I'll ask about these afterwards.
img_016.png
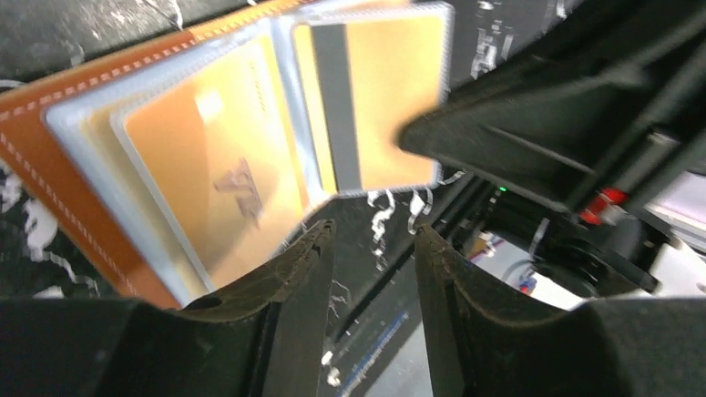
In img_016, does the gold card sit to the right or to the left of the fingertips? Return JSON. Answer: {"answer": "left"}
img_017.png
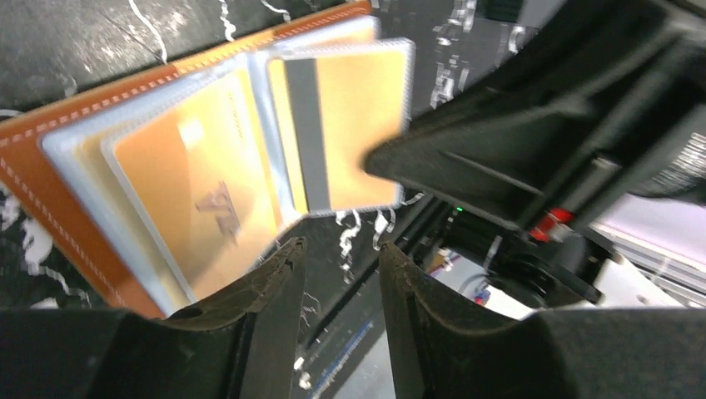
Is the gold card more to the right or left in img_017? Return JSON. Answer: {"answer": "left"}
